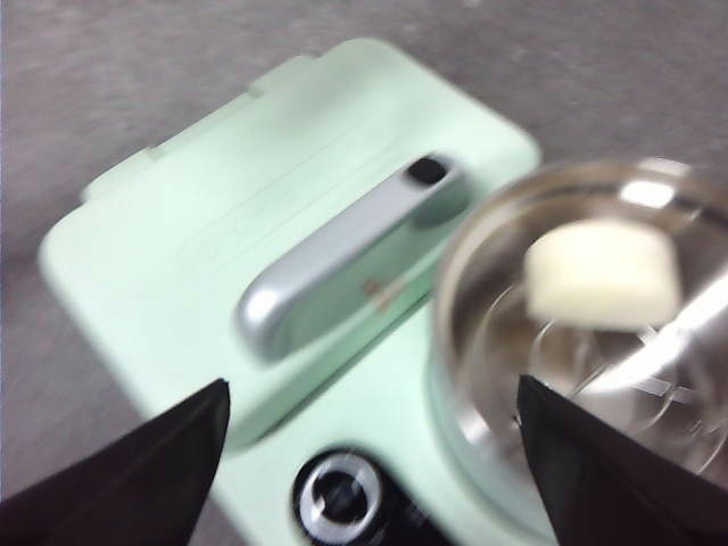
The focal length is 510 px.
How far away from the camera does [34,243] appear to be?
14.96 inches

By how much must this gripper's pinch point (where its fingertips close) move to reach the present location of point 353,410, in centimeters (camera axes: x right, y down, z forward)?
(-1.1, 3.9, 13.2)

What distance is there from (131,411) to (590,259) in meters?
0.28

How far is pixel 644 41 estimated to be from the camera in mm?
458

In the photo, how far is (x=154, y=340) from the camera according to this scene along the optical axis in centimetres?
24.3

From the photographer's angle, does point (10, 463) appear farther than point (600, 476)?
Yes

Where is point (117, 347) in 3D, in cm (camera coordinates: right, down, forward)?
(-12.1, 3.6, 24.5)

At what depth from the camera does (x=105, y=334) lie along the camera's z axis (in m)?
0.25

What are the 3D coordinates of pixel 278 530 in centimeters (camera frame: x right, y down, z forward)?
(-4.3, 11.6, 23.1)

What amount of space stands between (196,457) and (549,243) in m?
0.17

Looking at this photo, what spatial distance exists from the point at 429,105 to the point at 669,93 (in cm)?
24.8

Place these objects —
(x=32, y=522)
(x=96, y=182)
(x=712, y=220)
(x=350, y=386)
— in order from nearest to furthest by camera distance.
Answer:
1. (x=32, y=522)
2. (x=712, y=220)
3. (x=350, y=386)
4. (x=96, y=182)

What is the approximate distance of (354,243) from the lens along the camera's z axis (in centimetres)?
21.9

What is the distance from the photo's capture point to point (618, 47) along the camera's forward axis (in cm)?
45.7

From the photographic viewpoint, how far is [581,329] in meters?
0.23

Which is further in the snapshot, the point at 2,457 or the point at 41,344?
the point at 41,344

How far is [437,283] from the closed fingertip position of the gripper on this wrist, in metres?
0.07

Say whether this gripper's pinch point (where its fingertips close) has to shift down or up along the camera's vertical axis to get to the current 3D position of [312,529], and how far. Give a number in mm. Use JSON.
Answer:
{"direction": "down", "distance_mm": 77}

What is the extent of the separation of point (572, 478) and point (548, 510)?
1.6 centimetres

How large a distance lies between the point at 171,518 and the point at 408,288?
17.6cm

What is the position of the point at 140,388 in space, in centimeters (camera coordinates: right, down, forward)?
(-10.6, 5.4, 23.5)

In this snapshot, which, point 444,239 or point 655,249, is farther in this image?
point 444,239

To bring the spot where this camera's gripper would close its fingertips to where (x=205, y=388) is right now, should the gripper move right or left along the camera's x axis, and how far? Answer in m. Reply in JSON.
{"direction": "left", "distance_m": 0.038}

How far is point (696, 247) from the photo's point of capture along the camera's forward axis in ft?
0.72

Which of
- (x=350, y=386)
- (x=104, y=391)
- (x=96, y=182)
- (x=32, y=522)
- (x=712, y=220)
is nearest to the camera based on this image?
(x=32, y=522)

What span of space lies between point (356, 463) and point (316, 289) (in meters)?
0.08

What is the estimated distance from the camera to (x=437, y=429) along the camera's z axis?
244mm
